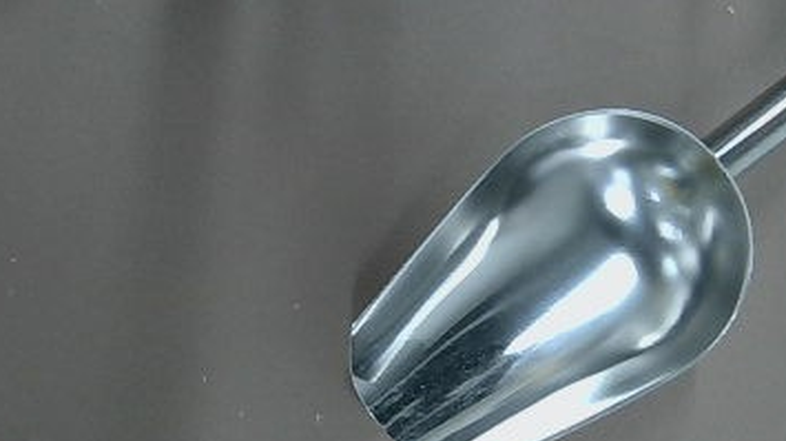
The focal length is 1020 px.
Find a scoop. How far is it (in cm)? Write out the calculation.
Location: (559, 300)
Opposite edges: (569, 116), (745, 291)
Size in pixels = √((745 − 569)² + (291 − 116)²) = 248 px
Actual size ≈ 8.8 cm
Depth = focal length × actual size ÷ size in pixels = 1020 × 8.8 ÷ 248 = 36.2 cm
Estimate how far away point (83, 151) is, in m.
0.38
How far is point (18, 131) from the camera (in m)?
0.38
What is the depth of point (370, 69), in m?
0.39
